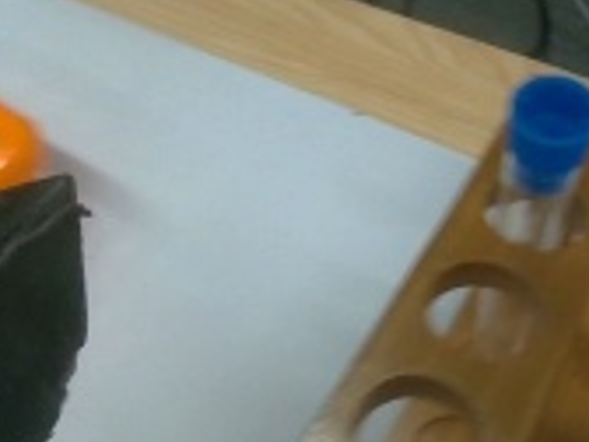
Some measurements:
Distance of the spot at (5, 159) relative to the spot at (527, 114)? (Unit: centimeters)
16.9 centimeters.
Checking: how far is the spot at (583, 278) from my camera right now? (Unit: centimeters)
15.4 centimeters.
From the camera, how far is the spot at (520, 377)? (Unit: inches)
5.5 inches.
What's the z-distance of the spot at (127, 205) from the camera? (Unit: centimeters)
29.0 centimeters.
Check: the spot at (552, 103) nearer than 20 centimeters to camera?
Yes.
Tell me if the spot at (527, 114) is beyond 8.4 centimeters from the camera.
Yes.
